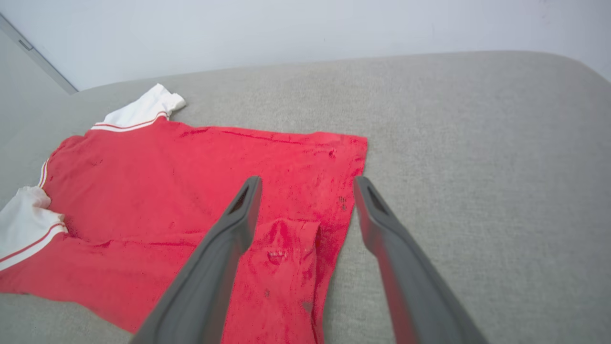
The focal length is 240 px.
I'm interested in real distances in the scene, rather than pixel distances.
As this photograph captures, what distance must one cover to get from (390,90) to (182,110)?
310 millimetres

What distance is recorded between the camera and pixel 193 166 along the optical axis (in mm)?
269

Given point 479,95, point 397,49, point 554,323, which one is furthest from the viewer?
point 397,49

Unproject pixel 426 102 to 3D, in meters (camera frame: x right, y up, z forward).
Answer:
(0.147, 0.081, 0.278)

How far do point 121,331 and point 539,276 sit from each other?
328 millimetres

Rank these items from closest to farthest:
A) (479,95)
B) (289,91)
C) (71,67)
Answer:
1. (479,95)
2. (289,91)
3. (71,67)

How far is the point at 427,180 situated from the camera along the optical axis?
0.212 m

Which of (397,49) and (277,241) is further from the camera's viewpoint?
(397,49)

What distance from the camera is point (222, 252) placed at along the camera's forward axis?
0.069 m

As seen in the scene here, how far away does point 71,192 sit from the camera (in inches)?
11.32

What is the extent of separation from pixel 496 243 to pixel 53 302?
1.328ft

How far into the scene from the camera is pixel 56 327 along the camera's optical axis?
0.659 ft

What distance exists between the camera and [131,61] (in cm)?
69.5

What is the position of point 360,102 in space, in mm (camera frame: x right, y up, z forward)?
(72, 87, 298)

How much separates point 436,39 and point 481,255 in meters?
0.494

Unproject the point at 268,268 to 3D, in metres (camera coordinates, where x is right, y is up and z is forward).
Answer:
(-0.028, -0.076, 0.179)

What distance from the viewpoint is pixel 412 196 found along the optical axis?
0.674ft

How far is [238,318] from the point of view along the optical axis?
0.170 meters

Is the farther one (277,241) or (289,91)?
(289,91)

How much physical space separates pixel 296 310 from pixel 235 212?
0.362ft

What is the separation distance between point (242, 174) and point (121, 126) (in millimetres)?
265

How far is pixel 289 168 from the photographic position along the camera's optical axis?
241 millimetres

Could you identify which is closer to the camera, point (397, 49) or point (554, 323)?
point (554, 323)
